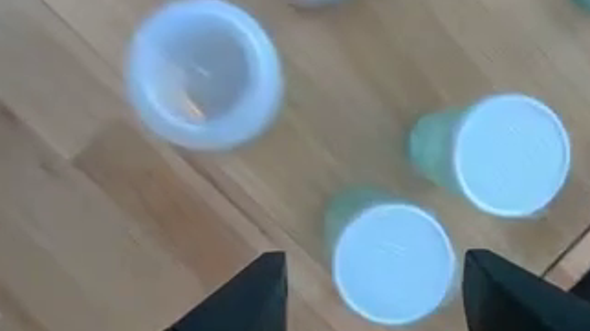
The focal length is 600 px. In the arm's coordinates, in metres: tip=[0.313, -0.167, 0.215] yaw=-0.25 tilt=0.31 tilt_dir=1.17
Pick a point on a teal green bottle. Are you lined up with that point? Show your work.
Teal green bottle: pixel (391, 262)
Where the gripper would land: (372, 253)
Error right in the picture ≈ 0.005 m
Error up in the picture ≈ -0.002 m
Picture right, in the arm's axes = (cos(yaw), sin(yaw)) = (cos(-0.25), sin(-0.25)) = (0.969, -0.247)
Picture up, in the arm's axes = (-sin(yaw), cos(yaw)) = (0.247, 0.969)
Move = error right · picture right + error up · picture up = 0.005 · (0.969, -0.247) + (-0.002) · (0.247, 0.969) = (0.004, -0.003) m
Target = tip + move = (0.313, -0.167) + (0.004, -0.003) = (0.317, -0.170) m
Distance to move = √(0.004² + (-0.003)²) = 0.005 m
Lined up (within 0.02 m)? 0.005 < 0.02, so yes
